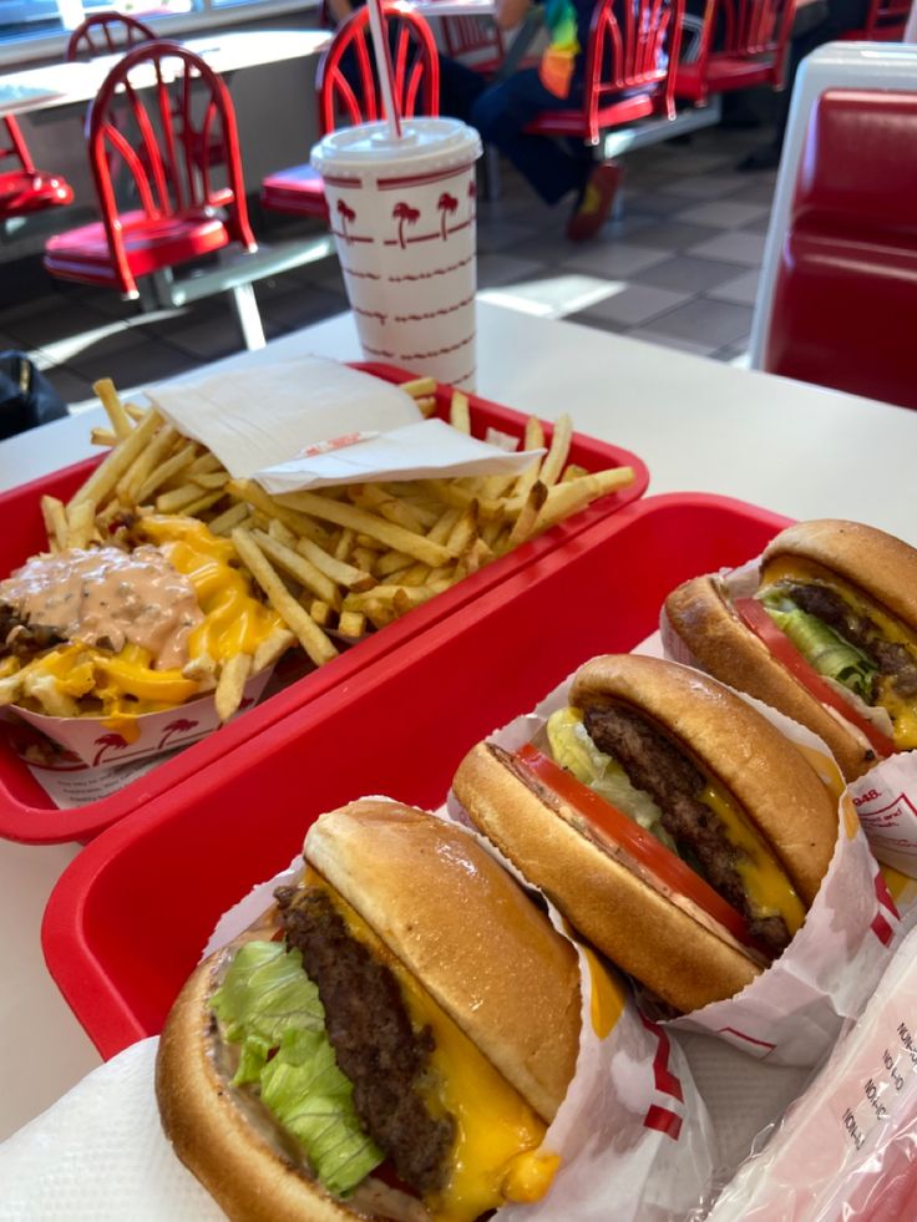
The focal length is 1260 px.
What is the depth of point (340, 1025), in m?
0.312
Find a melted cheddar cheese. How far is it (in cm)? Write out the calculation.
Location: (469, 1101)
Edge pixels: (314, 872), (521, 1201)
Size in pixels = √((521 - 314)² + (1201 - 872)²) = 389 px
Real size ≈ 9.3 cm
Depth = focal length × real size / size in pixels = 1260 × 9.3 / 389 = 30.1 cm
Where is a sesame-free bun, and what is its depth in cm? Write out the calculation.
Location: (440, 953)
Edge pixels: (190, 1166), (518, 886)
Size in pixels = √((518 - 190)² + (1166 - 886)²) = 431 px
Real size ≈ 10.6 cm
Depth = focal length × real size / size in pixels = 1260 × 10.6 / 431 = 31.0 cm
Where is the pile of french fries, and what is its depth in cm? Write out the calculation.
Location: (325, 527)
Edge pixels: (41, 507), (629, 482)
Size in pixels = √((629 - 41)² + (507 - 482)²) = 589 px
Real size ≈ 23.5 cm
Depth = focal length × real size / size in pixels = 1260 × 23.5 / 589 = 50.3 cm
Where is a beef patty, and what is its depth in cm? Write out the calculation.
Location: (370, 1037)
Edge pixels: (303, 887), (437, 1186)
Size in pixels = √((437 - 303)² + (1186 - 887)²) = 328 px
Real size ≈ 8.1 cm
Depth = focal length × real size / size in pixels = 1260 × 8.1 / 328 = 31.1 cm
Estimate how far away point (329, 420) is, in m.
0.559
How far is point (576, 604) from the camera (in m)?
0.492
